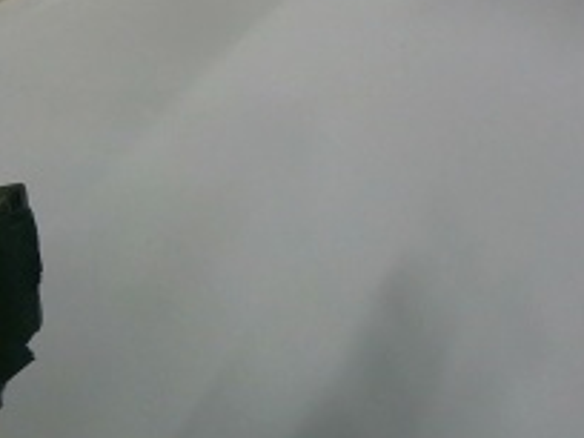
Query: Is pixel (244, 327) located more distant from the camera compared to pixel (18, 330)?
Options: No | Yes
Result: Yes
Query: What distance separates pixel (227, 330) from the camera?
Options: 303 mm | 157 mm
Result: 157 mm
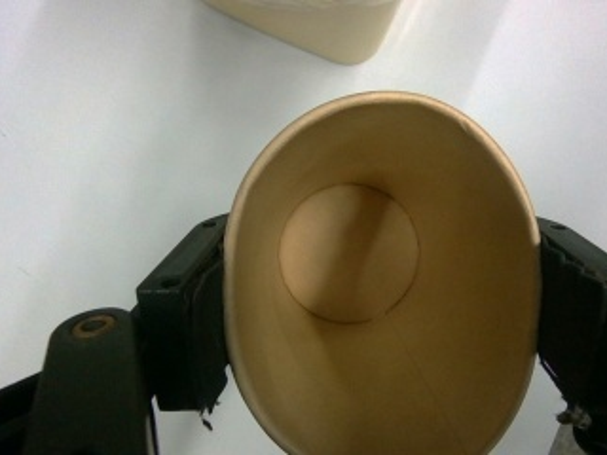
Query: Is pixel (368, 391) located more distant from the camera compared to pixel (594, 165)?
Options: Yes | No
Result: No
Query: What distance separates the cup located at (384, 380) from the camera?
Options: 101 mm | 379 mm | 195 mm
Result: 101 mm
